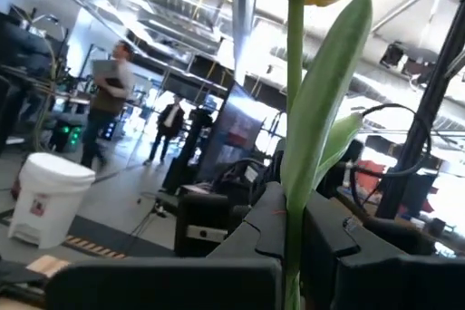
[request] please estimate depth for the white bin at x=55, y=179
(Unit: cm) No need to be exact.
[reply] About 212 cm.
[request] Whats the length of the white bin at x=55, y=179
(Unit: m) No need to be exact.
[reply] About 0.67 m.
